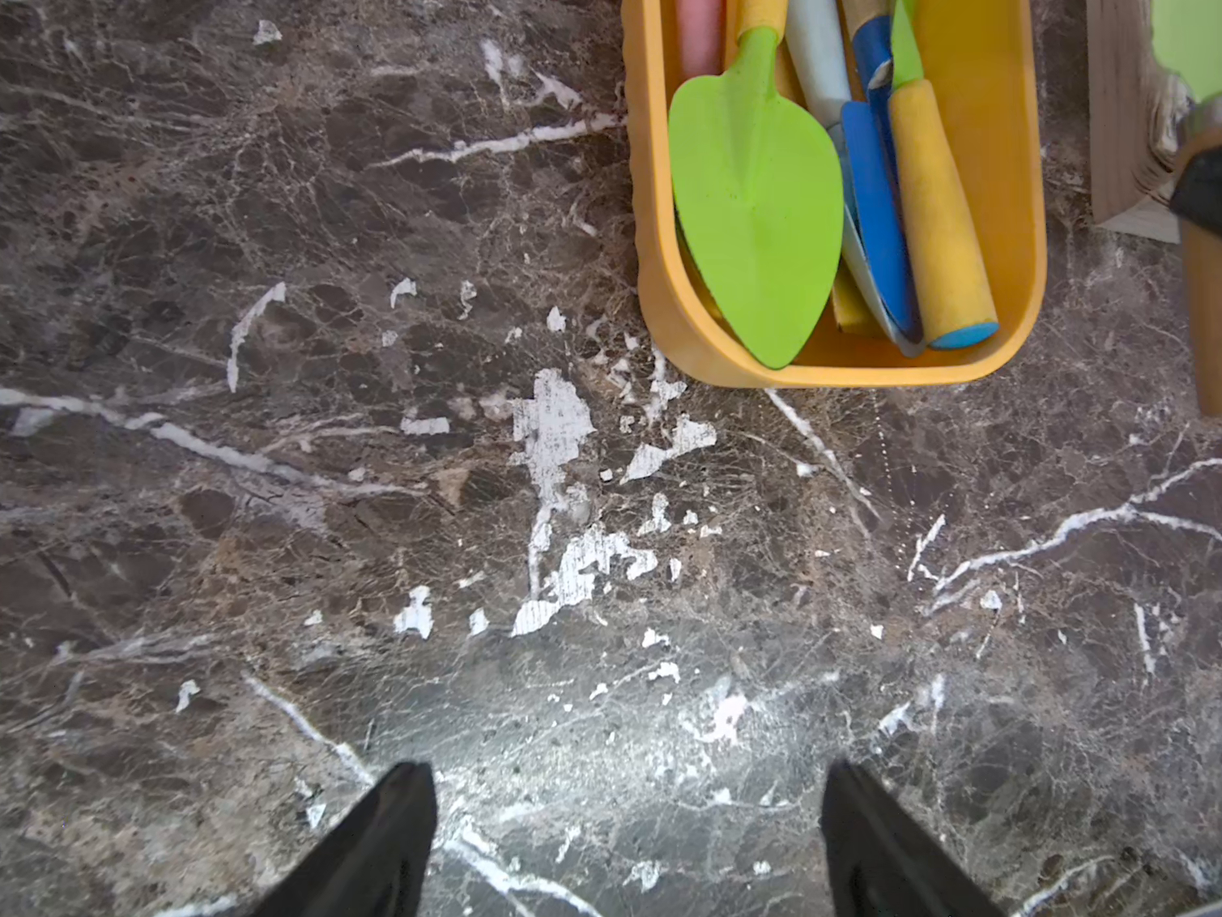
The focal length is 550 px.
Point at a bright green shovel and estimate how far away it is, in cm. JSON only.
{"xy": [755, 159], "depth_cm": 20.5}
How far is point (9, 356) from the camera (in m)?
0.180
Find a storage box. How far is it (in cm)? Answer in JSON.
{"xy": [977, 35], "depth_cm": 22.7}
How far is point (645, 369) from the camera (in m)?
0.242
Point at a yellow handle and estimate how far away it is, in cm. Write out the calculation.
Pixel: (938, 220)
Edge pixels: (912, 82), (961, 330)
Size in the image = sqrt((961 - 912)^2 + (330 - 82)^2) = 253 px
True size: about 10.1 cm
Depth = focal length * true size / size in the image = 550 * 10.1 / 253 = 22.0 cm
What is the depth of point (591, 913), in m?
0.228
